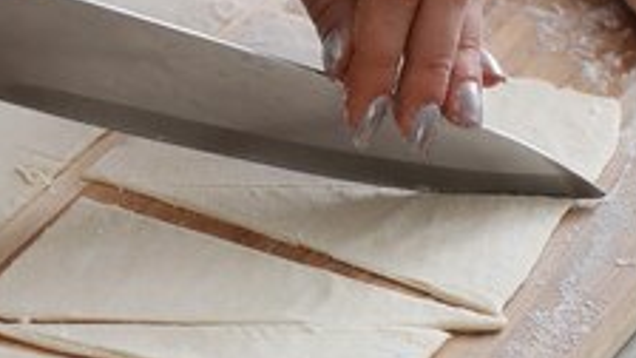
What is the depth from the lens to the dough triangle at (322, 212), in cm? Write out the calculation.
Edge pixels: (113, 146), (525, 282)
Actual size parallel to the image plane: about 12.8 cm
Size in pixels = sqrt((525 - 113)^2 + (282 - 146)^2) = 434 px
Focal length: about 3690 px
Distance = focal length * actual size / size in pixels = 3690 * 12.8 / 434 = 108.8 cm
